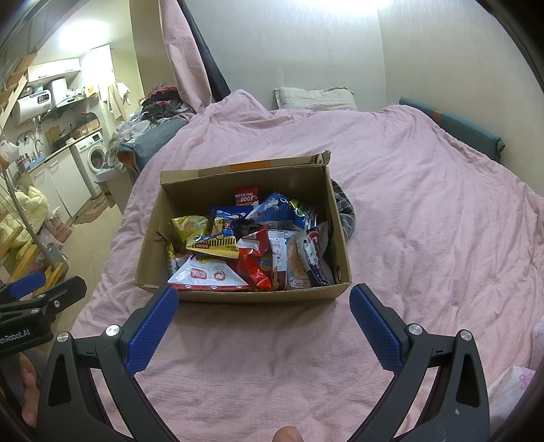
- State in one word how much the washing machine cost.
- Unknown
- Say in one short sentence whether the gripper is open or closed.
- The gripper is open.
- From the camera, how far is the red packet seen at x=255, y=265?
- Roughly 273 mm.
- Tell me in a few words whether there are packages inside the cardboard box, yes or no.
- Yes, there are.
